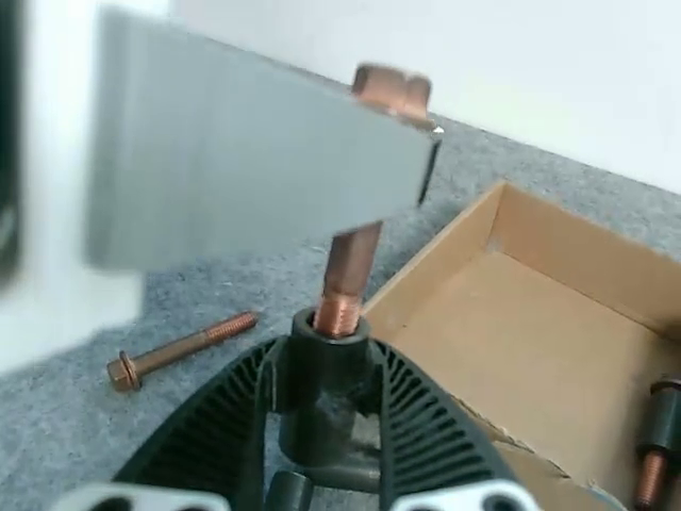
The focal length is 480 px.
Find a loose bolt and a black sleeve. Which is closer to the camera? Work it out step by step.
Loose bolt: pixel (180, 350), depth ≈ 24.1 cm
Black sleeve: pixel (324, 375), depth ≈ 10.9 cm
Compare the depths: 10.9 < 24.1
Closer to the camera: black sleeve
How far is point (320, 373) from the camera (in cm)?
10.9
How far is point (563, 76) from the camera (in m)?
0.417
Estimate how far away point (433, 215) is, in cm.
36.4
